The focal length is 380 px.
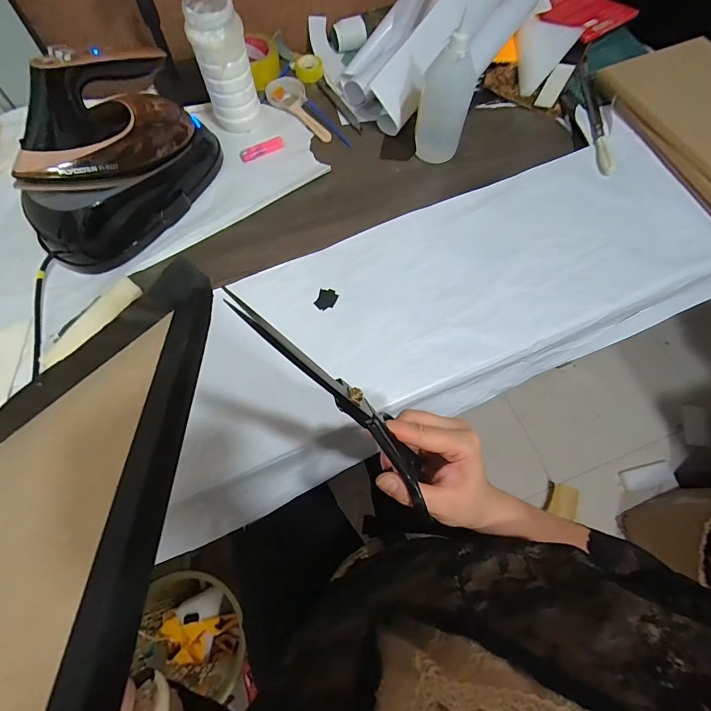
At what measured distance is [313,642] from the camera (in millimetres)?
285

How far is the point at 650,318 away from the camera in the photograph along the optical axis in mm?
599

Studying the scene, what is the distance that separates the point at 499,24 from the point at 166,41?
1.883 ft

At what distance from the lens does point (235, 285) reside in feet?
1.762

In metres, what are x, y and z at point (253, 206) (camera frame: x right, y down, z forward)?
(-0.163, -0.239, 0.606)

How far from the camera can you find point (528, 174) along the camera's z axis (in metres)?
0.645

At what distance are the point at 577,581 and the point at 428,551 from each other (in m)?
0.116

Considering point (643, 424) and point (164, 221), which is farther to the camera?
point (643, 424)

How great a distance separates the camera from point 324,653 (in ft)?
0.880

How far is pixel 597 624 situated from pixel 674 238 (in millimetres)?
630

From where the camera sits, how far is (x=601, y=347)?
59.6cm

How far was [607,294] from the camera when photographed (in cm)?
57.0

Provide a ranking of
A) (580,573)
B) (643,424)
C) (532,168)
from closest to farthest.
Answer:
(580,573) → (532,168) → (643,424)

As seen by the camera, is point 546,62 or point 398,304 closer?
point 398,304

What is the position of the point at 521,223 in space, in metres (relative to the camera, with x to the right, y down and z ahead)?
(0.262, -0.208, 0.598)

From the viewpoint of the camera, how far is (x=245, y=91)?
0.609 meters

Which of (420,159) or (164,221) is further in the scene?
(420,159)

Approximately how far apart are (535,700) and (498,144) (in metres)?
0.749

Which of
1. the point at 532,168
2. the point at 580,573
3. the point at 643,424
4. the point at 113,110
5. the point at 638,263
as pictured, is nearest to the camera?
the point at 580,573

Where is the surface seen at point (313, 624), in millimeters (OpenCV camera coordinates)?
(-35, 227, 320)

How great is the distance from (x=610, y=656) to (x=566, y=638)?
0.022 metres

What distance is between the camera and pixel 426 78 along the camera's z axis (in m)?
0.549

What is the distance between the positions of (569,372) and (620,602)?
1170 mm
